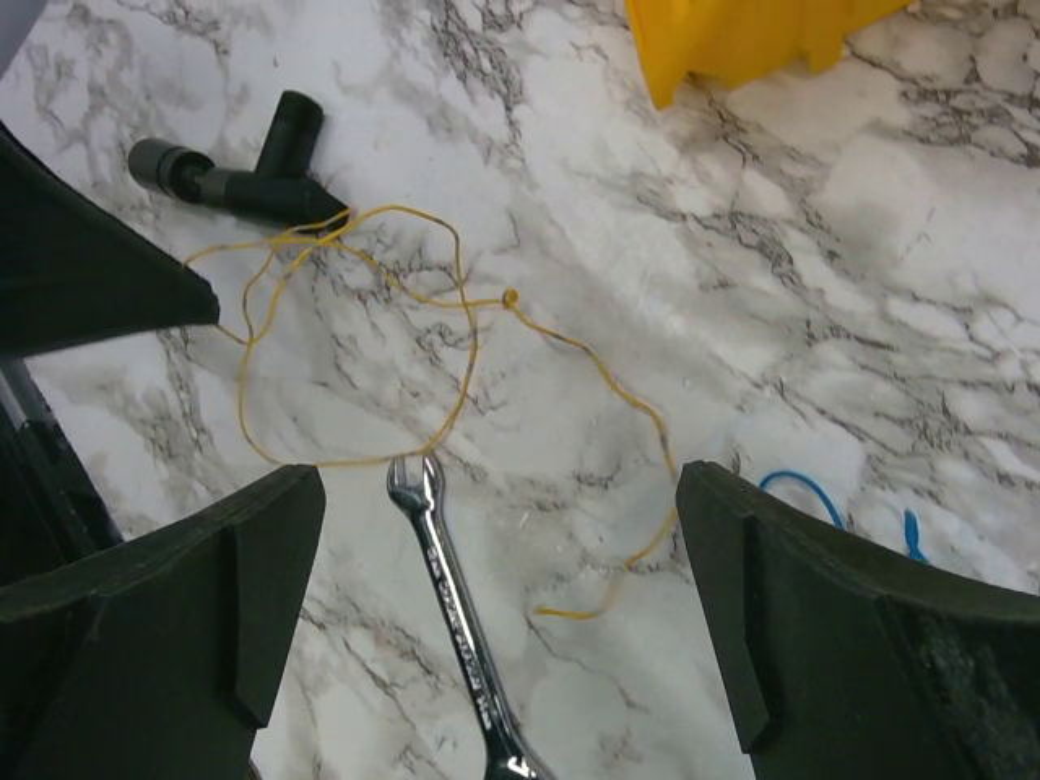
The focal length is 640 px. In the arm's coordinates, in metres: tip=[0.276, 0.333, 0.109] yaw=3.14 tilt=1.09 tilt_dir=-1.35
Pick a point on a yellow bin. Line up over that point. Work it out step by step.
Yellow bin: pixel (735, 41)
Going straight down, the gripper lands at: (608, 487)
Gap right in the image ≈ 0.058 m
Gap up in the image ≈ 0.136 m
Image right, in the arm's axes = (cos(yaw), sin(yaw)) = (cos(3.14), sin(3.14)) = (-1.000, 0.002)
Image up, in the arm's axes = (-sin(yaw), cos(yaw)) = (-0.002, -1.000)
Move = gap right × image right + gap up × image up = 0.058 × (-1.000, 0.002) + 0.136 × (-0.002, -1.000) = (-0.058, -0.136) m
New position = tip + move = (0.276, 0.333) + (-0.058, -0.136) = (0.218, 0.197) m
Length of the move = √((-0.058)² + (-0.136)²) = 0.148 m
Lined up to begin with (within 0.02 m)? 0.148 ≥ 0.02, so no
